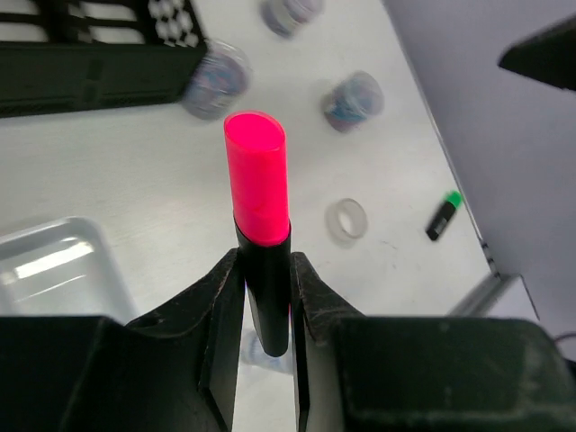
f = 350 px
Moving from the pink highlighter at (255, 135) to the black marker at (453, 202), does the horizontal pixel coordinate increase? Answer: yes
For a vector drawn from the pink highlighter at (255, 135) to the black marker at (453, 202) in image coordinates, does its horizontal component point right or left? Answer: right
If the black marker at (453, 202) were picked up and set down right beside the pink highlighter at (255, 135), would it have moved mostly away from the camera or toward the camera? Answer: toward the camera
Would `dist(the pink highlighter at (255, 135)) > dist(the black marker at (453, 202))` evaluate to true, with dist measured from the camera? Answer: no
